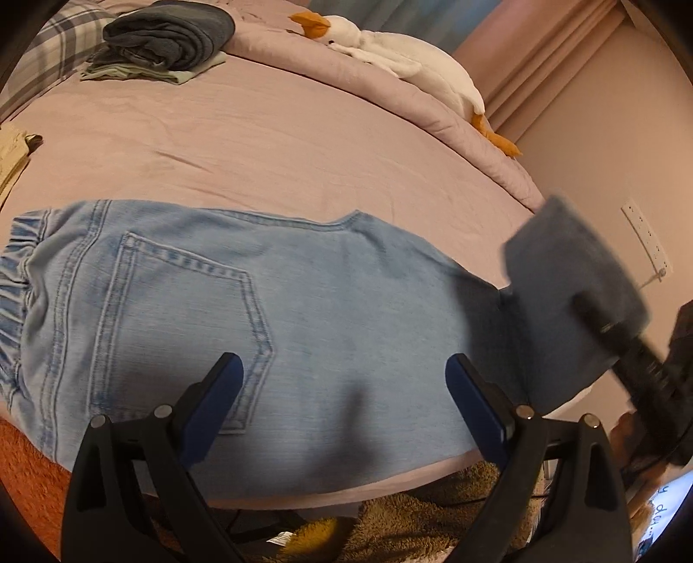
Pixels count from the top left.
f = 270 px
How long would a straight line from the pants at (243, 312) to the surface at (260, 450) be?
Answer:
~0.081 metres
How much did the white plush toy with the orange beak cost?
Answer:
I can't tell the toy's price from the photo.
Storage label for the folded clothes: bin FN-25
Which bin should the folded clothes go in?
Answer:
Bin FN-25
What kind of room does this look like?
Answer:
A bedroom
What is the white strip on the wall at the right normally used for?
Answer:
It is normally used for plugging in electrical devices.
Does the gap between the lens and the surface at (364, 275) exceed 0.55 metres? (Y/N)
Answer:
N
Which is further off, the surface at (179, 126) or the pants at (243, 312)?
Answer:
the surface at (179, 126)
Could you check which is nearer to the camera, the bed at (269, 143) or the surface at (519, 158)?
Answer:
the bed at (269, 143)
